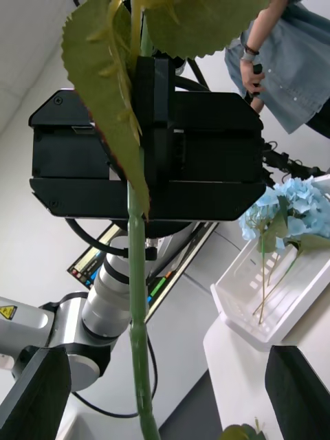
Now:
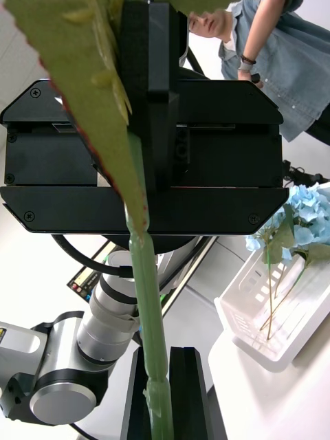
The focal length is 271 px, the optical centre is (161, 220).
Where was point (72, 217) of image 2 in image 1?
[93, 204]
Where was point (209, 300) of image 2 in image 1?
[205, 287]
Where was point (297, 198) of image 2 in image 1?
[292, 190]
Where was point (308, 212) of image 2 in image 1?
[302, 204]
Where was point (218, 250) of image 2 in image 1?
[216, 240]
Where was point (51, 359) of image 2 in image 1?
[59, 334]
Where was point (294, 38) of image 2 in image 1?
[298, 29]
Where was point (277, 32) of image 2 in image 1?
[282, 23]
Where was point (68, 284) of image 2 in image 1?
[68, 270]
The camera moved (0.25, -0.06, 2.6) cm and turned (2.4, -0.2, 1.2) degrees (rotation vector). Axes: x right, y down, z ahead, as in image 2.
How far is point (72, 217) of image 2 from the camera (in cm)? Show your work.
Same point in image 1: (93, 204)
Lens distortion: small
Without the rotation = (93, 204) rotated by (-2.4, 0.2, -1.2) degrees = (94, 217)
Shift in x = 94 − 72 = 22 px
Pixels from centre = 94 − 161 = -67 px
Depth = (focal length × move right − pixels from centre × move ahead) ÷ shift = (271 × 0.25 − (-67) × 2.6) ÷ 22 = (67.75 − (-174.2)) ÷ 22 = 241.95 ÷ 22 = 11.0 cm
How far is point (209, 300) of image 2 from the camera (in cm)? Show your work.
Same point in image 1: (205, 287)
Lens distortion: small
Without the rotation = (205, 287) rotated by (-2.4, 0.2, -1.2) degrees = (208, 298)
Shift in y = 298 − 300 = -2 px, too small to triangulate
Depth by eye ≈ 231.7 cm
